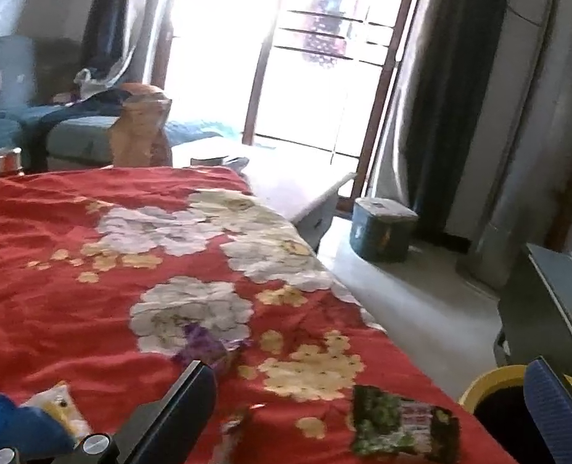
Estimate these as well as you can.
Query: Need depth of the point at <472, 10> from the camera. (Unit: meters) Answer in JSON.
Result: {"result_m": 1.523}
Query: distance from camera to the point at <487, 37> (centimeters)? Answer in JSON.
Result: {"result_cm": 157.6}
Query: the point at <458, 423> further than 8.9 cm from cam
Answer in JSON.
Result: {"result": true}
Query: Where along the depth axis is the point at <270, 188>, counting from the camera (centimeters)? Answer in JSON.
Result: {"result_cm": 121.8}
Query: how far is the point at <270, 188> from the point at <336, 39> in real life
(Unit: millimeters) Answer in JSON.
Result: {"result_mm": 1470}
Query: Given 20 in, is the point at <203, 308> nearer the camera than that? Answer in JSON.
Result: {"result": true}
